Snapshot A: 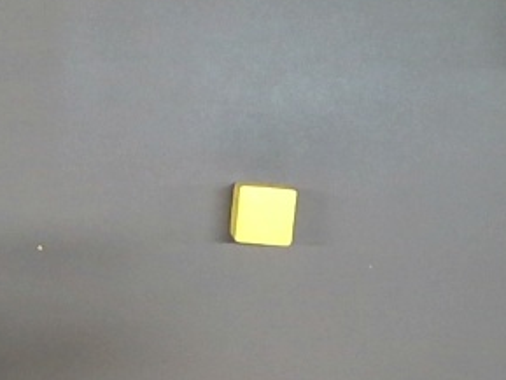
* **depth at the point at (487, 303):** 68 cm.
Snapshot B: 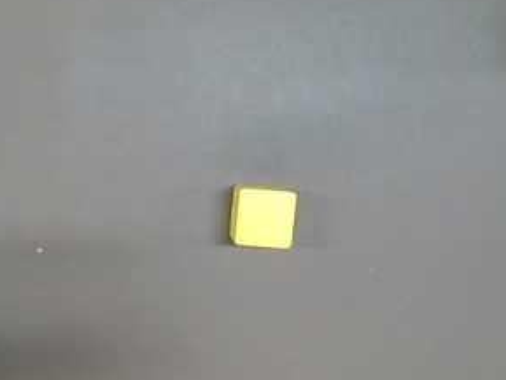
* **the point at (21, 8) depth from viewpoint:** 60 cm.
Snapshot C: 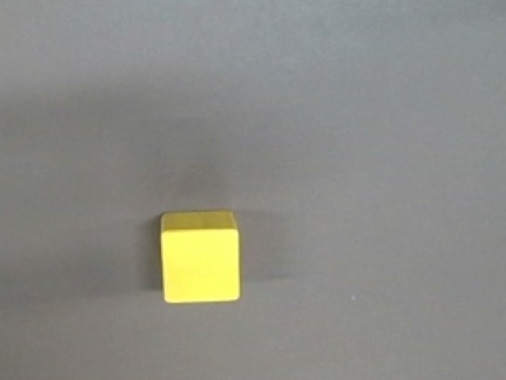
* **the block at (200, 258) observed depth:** 44 cm.
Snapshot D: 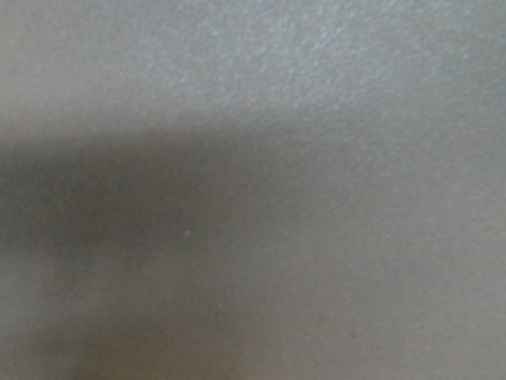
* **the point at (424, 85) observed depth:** 17 cm.
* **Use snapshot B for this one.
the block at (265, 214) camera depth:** 60 cm.
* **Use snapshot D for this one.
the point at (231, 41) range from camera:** 16 cm.
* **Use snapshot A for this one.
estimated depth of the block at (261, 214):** 60 cm.
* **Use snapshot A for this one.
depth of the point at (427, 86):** 66 cm.
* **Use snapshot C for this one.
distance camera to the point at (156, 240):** 48 cm.
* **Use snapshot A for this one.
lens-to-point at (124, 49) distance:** 62 cm.
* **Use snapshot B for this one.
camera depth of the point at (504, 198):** 67 cm.
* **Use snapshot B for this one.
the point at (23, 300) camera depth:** 62 cm.
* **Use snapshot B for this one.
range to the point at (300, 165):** 65 cm.
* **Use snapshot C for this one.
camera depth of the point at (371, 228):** 50 cm.
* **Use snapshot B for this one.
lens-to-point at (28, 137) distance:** 61 cm.
